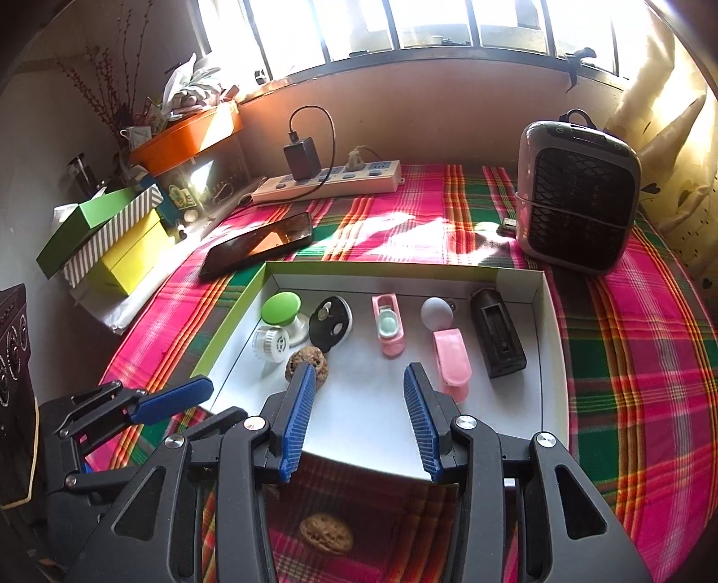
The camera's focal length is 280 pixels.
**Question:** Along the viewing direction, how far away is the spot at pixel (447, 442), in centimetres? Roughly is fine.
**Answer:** Depth: 7 cm.

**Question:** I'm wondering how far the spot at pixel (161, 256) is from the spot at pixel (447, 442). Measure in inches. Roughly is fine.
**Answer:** Straight line: 22 in.

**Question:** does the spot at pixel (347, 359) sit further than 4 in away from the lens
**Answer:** Yes.

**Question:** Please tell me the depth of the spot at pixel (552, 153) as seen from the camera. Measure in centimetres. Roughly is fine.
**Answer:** It's roughly 15 cm from the lens.

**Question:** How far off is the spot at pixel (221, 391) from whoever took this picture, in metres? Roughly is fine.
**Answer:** Looks like 0.20 m.

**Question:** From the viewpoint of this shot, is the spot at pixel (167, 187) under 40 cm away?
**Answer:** No.

